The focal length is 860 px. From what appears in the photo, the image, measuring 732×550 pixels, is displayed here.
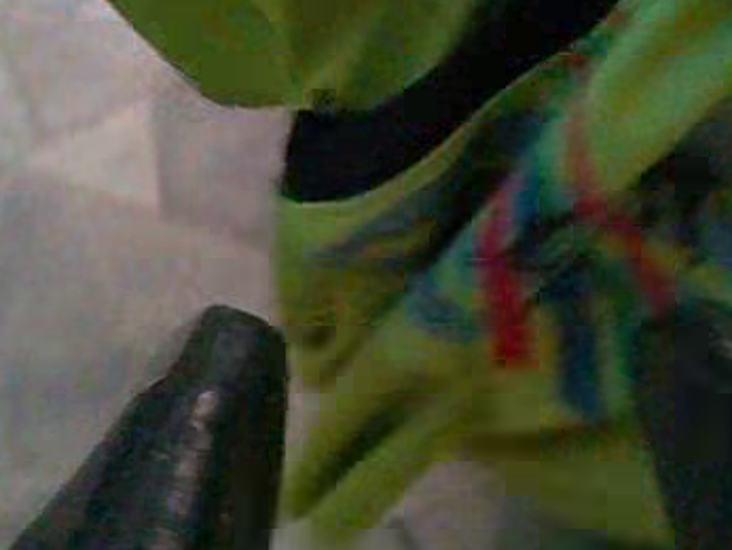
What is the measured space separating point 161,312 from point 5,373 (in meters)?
0.16

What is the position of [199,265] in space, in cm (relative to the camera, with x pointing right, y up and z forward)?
(-17.7, 1.0, 92.1)

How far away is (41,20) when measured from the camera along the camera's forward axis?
3.318ft

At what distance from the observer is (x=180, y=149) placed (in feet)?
3.22

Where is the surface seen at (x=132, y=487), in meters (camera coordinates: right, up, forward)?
(-0.018, -0.016, 0.065)

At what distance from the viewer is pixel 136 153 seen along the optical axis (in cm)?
96.3

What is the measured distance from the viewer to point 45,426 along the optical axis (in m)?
0.81

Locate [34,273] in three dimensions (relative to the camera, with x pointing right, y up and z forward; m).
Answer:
(-0.333, 0.001, 0.870)

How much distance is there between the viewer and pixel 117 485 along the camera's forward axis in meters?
0.07

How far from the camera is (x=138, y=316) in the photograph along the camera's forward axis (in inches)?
34.54

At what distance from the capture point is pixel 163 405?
0.244ft

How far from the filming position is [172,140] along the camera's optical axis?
98.3 cm

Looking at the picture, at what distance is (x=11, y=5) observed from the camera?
3.311ft
